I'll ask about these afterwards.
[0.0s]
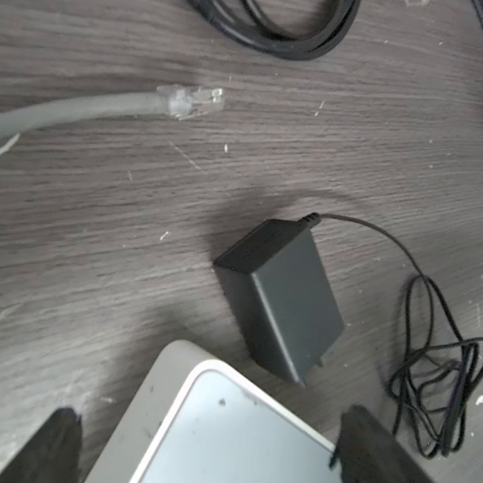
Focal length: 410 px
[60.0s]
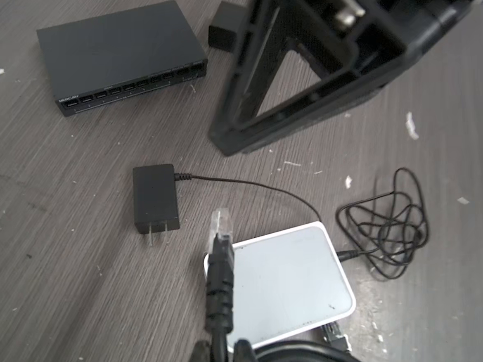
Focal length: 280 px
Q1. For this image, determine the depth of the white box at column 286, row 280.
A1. It's about 0.210 metres away.

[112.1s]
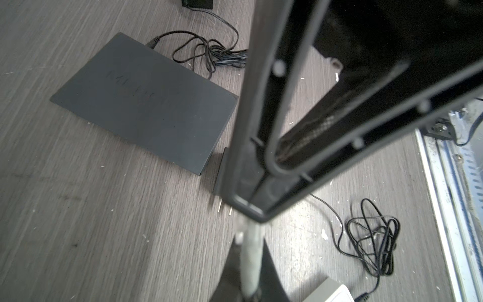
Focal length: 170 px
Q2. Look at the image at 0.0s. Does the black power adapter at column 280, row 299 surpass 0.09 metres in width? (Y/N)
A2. N

